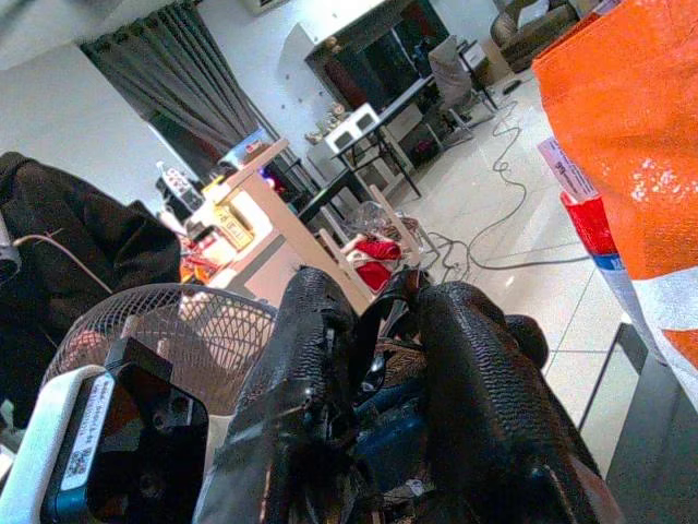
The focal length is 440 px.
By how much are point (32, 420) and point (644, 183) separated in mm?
241

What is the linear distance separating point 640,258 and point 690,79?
3.53 inches

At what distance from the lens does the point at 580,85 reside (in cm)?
20.7

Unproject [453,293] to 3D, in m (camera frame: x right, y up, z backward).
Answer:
(0.020, -0.006, -0.082)

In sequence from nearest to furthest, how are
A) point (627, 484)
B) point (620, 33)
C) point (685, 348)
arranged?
point (620, 33) < point (685, 348) < point (627, 484)

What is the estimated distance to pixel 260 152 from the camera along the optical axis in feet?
4.957

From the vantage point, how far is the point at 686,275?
19.7cm

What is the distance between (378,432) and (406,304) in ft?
0.081

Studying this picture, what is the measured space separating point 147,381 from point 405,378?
0.287ft

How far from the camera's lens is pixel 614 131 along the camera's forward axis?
0.196 metres

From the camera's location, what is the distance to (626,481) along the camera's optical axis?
1.198ft

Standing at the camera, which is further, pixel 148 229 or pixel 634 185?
pixel 148 229

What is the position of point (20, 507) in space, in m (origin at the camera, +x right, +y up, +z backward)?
(-0.074, -0.056, -0.100)

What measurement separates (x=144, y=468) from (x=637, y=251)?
0.743 feet

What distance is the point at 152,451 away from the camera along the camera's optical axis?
12.0cm

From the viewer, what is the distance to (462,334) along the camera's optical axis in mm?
71

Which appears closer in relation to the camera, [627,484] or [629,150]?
[629,150]

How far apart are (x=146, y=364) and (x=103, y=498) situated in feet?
0.138

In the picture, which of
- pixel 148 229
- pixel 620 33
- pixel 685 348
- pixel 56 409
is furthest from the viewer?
pixel 148 229

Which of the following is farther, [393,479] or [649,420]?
[649,420]

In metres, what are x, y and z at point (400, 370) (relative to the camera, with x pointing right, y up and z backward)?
(0.010, -0.021, -0.082)

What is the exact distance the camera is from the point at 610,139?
0.200 m

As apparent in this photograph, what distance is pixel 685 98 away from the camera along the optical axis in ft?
0.523
